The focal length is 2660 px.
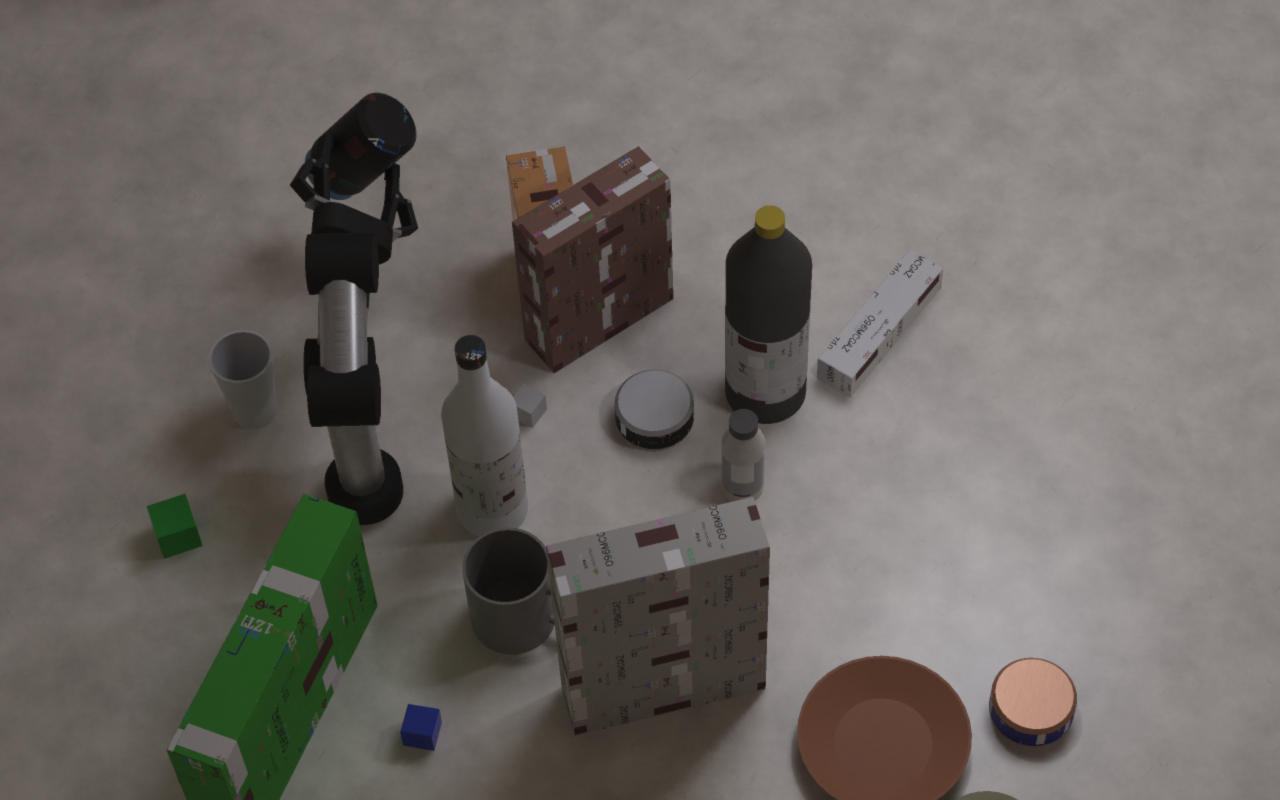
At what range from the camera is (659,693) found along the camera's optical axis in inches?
103.67

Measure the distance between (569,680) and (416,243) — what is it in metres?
0.655

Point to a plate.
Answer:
(884, 731)

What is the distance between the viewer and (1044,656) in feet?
8.855

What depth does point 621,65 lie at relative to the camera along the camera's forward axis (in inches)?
123.52

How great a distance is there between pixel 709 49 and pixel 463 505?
70.7 centimetres

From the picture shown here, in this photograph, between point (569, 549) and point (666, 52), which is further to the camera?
point (666, 52)

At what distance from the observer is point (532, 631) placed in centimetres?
268.8

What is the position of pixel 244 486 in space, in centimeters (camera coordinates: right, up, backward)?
(-42.2, -9.2, -283.4)

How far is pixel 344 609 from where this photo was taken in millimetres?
2647

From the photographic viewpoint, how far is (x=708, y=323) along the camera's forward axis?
2.933 metres

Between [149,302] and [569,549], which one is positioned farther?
[149,302]

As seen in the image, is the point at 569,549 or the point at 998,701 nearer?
the point at 569,549

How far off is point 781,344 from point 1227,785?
2.054 feet

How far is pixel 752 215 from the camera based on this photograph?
9.883ft

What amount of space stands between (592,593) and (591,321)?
1.685ft

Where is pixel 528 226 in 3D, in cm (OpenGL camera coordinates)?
(-11.5, 17.9, -274.0)

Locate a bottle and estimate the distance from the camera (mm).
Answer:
(767, 319), 2694 mm

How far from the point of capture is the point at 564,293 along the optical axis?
9.176 ft
